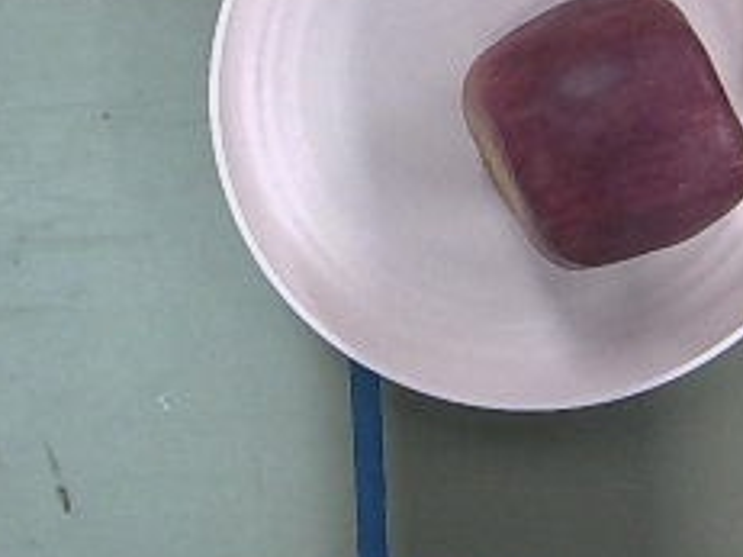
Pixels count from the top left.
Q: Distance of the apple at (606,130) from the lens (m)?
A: 0.395
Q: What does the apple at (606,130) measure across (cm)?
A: 6.7
